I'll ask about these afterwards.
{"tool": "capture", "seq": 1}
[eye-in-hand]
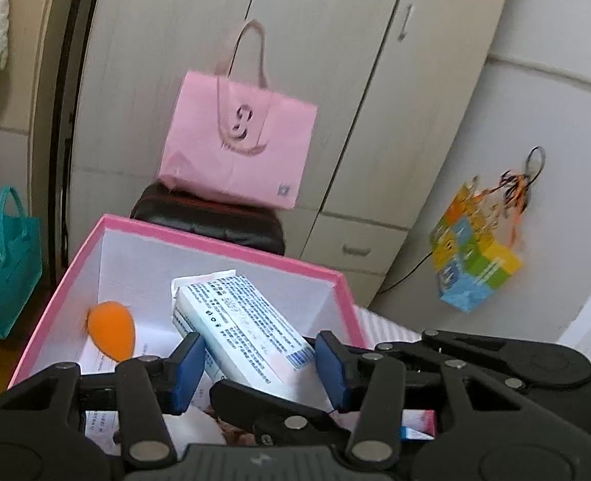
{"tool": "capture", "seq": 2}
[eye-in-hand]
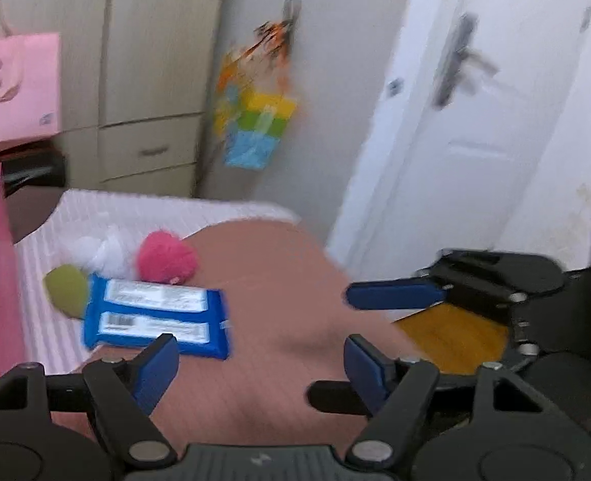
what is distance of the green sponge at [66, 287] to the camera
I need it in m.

0.287

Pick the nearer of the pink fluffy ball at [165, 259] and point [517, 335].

point [517, 335]

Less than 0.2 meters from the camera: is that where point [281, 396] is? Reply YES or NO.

NO.

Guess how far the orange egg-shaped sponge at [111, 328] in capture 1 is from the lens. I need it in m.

0.275

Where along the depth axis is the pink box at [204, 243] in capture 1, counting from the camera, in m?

0.292

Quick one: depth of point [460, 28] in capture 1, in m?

0.891

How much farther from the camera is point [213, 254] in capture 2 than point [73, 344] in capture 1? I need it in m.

0.186

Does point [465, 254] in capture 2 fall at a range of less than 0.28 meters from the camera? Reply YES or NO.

YES.

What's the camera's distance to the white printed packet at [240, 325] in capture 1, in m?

0.158

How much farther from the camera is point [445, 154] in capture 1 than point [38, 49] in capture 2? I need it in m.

0.470

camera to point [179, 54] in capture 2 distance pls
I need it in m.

1.007

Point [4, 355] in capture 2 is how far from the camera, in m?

0.163

